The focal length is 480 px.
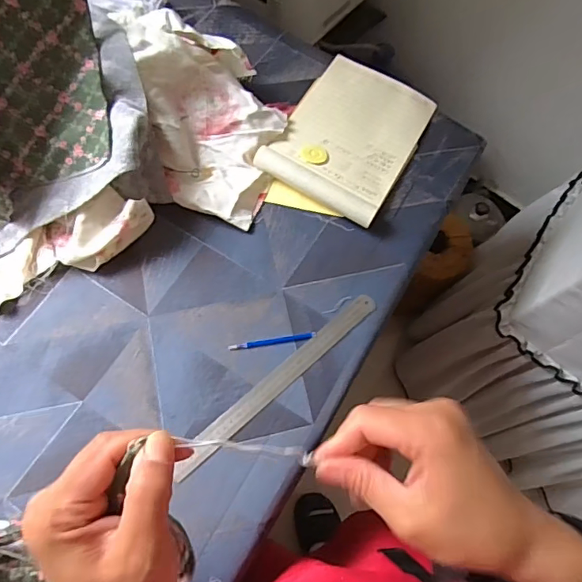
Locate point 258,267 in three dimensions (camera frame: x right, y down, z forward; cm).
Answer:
(-4.4, -3.2, 65.4)

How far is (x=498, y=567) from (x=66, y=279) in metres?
0.565

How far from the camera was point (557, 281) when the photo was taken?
0.791 m

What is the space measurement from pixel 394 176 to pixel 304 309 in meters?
0.246

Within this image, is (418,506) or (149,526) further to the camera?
(418,506)

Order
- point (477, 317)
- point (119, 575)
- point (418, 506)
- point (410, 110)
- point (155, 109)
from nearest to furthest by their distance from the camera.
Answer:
point (119, 575) < point (418, 506) < point (155, 109) < point (410, 110) < point (477, 317)

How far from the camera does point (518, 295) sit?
91.1cm

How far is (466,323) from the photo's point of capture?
3.573 ft

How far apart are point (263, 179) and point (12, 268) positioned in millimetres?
349

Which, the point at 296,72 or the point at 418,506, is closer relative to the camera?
the point at 418,506

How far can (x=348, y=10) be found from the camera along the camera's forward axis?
47.13 inches

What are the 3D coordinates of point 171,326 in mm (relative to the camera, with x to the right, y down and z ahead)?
(-150, 45, 605)

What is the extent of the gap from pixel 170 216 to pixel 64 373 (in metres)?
0.242

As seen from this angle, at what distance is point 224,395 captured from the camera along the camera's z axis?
1.928 ft

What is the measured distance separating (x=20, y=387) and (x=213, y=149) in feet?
1.306

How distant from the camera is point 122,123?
0.597 metres

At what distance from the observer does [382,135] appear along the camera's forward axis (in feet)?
2.420

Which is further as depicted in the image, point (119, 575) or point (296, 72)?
point (296, 72)

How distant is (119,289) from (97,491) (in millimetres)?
420

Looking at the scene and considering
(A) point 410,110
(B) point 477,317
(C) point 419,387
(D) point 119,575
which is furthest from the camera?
(C) point 419,387

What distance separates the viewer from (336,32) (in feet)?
3.997

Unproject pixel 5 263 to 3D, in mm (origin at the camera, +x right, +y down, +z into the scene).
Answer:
(-362, -35, 611)

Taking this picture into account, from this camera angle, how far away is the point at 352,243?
675 millimetres
